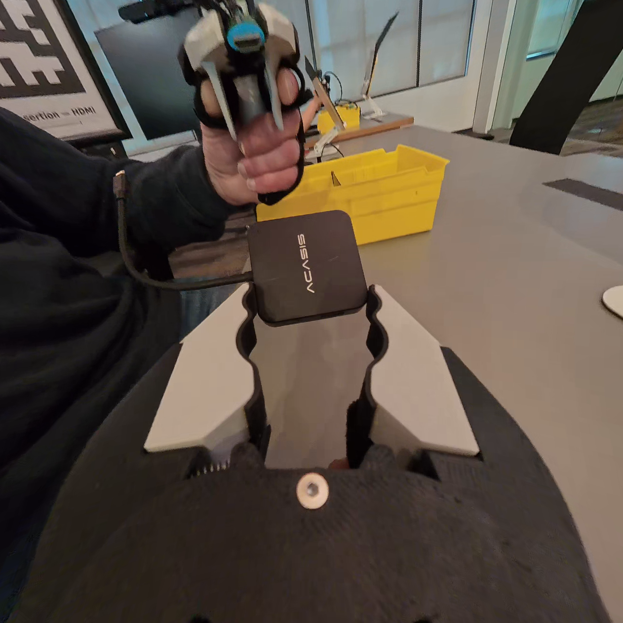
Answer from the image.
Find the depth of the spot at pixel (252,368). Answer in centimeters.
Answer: 8.1
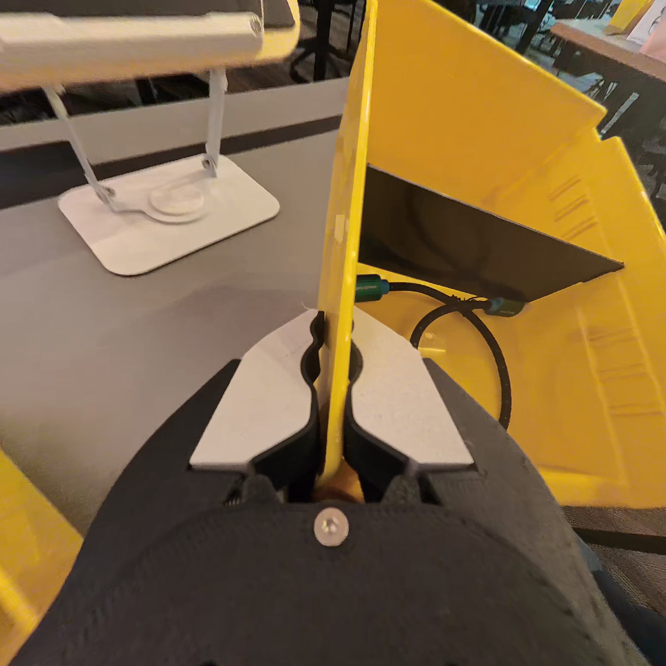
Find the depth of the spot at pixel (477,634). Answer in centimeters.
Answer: 3.8
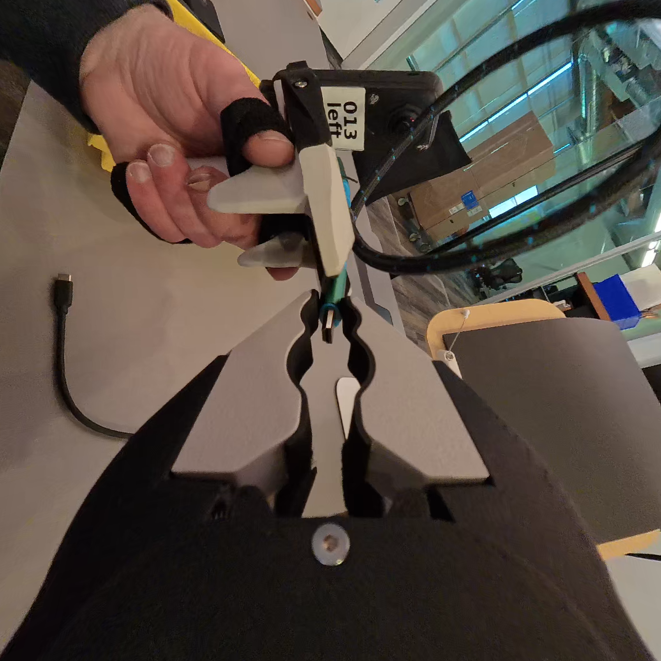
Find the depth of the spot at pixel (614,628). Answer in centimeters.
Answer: 4.5
